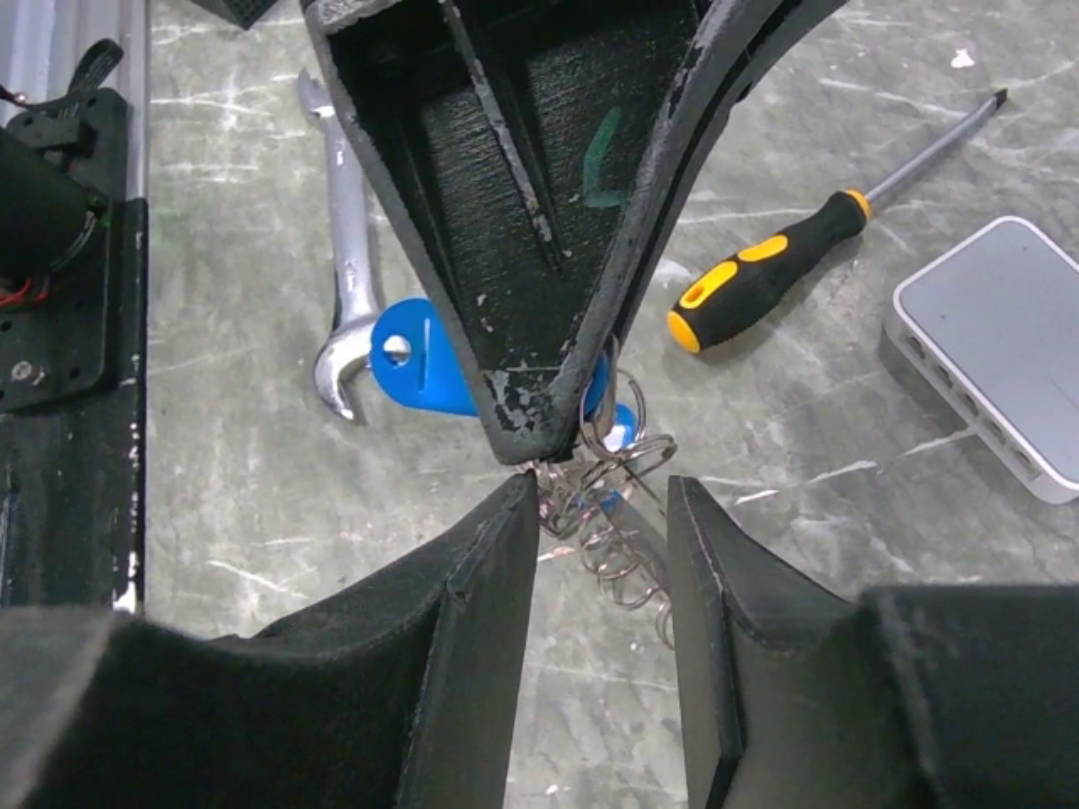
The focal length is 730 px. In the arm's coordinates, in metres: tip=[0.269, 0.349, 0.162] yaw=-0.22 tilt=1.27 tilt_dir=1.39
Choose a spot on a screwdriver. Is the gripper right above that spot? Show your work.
Screwdriver: pixel (720, 307)
Where the gripper would land: (672, 597)
Gap right in the picture ≈ 0.024 m
Gap up in the picture ≈ 0.112 m
Picture right, in the arm's axes = (cos(yaw), sin(yaw)) = (cos(-0.22), sin(-0.22)) = (0.976, -0.218)
Picture up, in the arm's axes = (-sin(yaw), cos(yaw)) = (0.218, 0.976)
Move = gap right × picture right + gap up × picture up = 0.024 × (0.976, -0.218) + 0.112 × (0.218, 0.976) = (0.048, 0.104) m
New position = tip + move = (0.269, 0.349) + (0.048, 0.104) = (0.317, 0.453) m
Length of the move = √(0.048² + 0.104²) = 0.115 m
Lined up (within 0.02 m)? 0.115 ≥ 0.02, so no
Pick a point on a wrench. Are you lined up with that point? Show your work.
Wrench: pixel (343, 354)
Where the gripper would land: (672, 597)
Gap right in the picture ≈ -0.150 m
Gap up in the picture ≈ 0.111 m
Picture right, in the arm's axes = (cos(yaw), sin(yaw)) = (cos(-0.22), sin(-0.22)) = (0.976, -0.218)
Picture up, in the arm's axes = (-sin(yaw), cos(yaw)) = (0.218, 0.976)
Move = gap right × picture right + gap up × picture up = -0.150 × (0.976, -0.218) + 0.111 × (0.218, 0.976) = (-0.122, 0.141) m
New position = tip + move = (0.269, 0.349) + (-0.122, 0.141) = (0.147, 0.490) m
Length of the move = √((-0.122)² + 0.141²) = 0.186 m
Lined up (within 0.02 m)? 0.186 ≥ 0.02, so no
